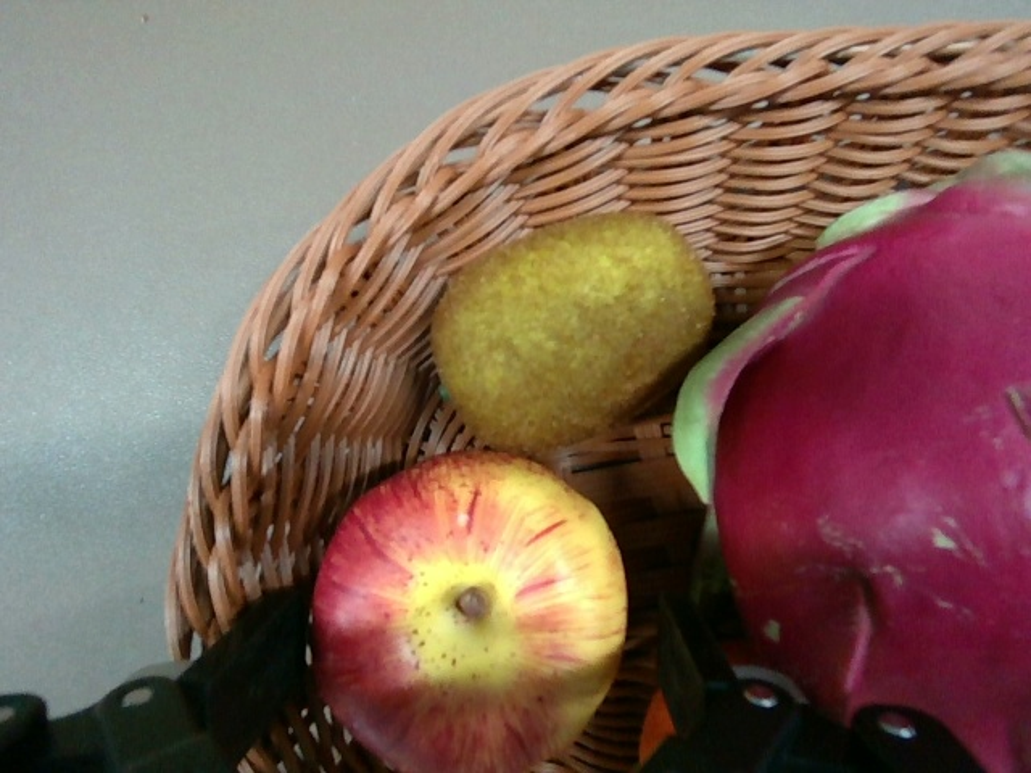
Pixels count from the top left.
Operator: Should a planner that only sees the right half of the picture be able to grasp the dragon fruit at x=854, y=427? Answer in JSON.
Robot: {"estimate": "yes"}
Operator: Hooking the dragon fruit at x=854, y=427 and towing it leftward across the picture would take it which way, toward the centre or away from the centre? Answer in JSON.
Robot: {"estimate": "toward the centre"}
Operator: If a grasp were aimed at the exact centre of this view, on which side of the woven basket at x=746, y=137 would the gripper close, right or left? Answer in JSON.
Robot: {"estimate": "left"}
